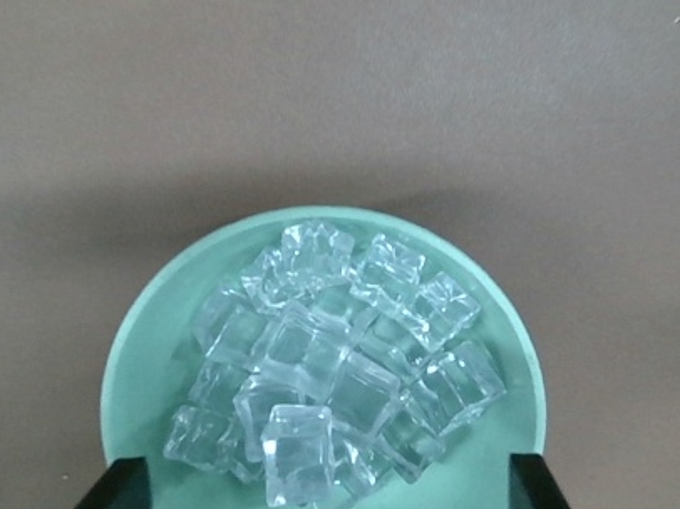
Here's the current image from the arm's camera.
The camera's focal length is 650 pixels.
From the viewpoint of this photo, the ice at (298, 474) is 9 inches away.
